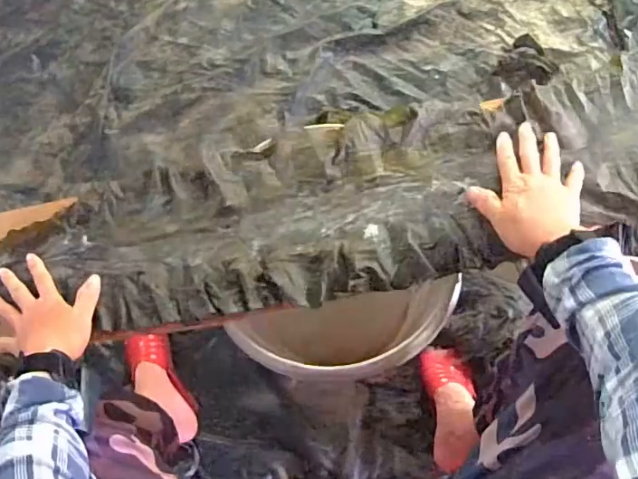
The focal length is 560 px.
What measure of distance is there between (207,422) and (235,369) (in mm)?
105

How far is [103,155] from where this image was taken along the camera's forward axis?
1011 mm

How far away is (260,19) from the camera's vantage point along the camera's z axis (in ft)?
3.661

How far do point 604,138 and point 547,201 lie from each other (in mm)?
154

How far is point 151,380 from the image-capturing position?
83.4 centimetres

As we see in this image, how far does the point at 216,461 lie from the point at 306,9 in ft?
2.971

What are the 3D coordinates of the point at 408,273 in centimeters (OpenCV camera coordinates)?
(9.0, 3.6, 56.2)

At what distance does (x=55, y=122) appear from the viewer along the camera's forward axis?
104.6cm

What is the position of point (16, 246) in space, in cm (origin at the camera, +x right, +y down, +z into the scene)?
(-34.7, 2.4, 57.7)

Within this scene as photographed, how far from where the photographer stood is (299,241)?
0.575 meters

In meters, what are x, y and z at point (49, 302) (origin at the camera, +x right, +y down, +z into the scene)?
(-0.278, 0.077, 0.534)

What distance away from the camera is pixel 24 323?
0.506m

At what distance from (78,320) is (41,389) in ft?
0.352

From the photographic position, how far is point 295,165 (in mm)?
600

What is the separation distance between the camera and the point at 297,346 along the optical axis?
0.855 metres

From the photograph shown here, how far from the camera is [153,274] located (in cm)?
56.7
